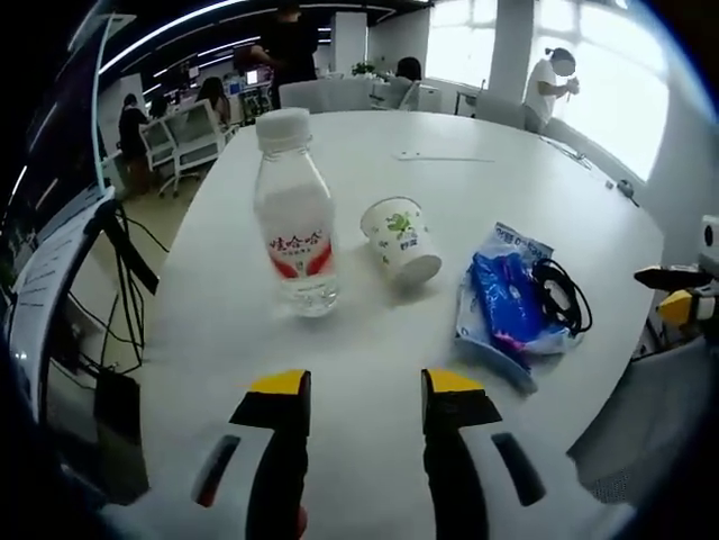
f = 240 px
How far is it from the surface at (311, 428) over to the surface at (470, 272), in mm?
About 218 millimetres
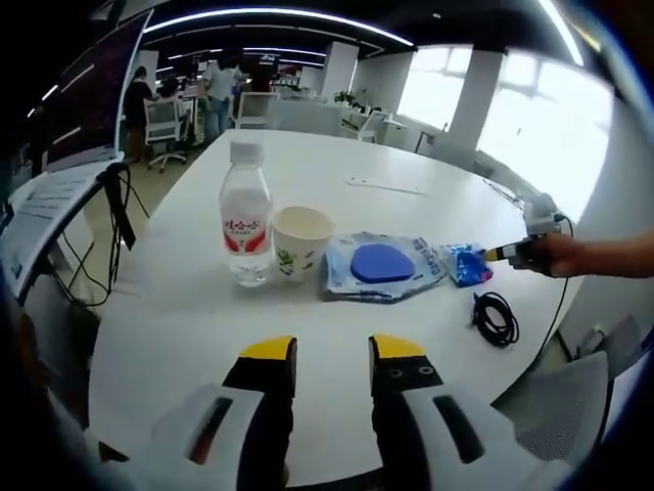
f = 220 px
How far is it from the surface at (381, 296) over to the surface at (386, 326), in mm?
About 46 millimetres
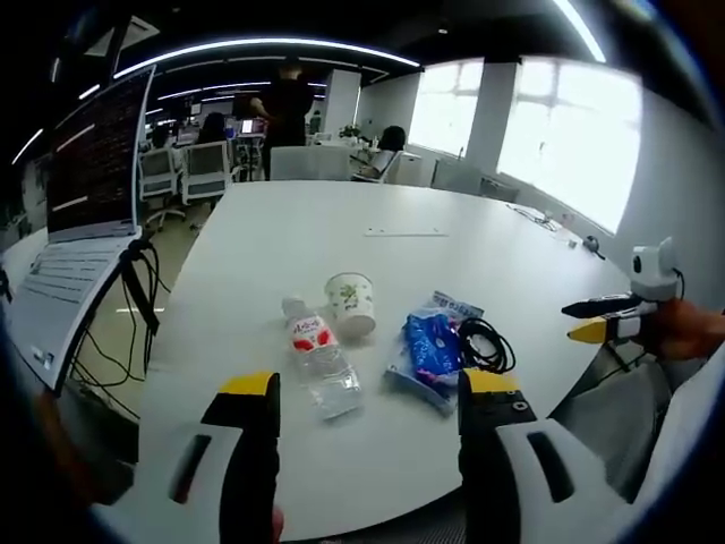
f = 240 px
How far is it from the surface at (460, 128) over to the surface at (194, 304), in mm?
About 4033 millimetres
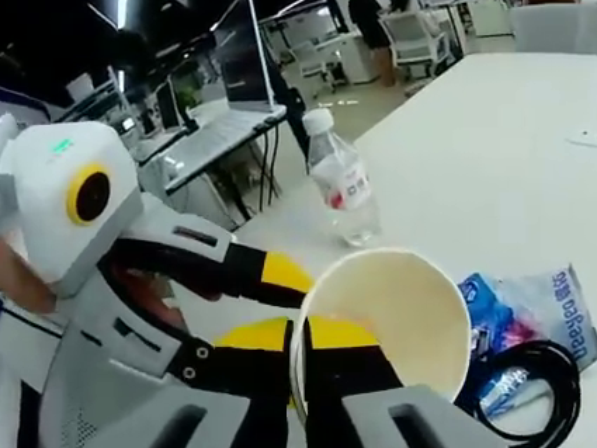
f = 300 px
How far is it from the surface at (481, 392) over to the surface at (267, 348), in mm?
About 186 millimetres
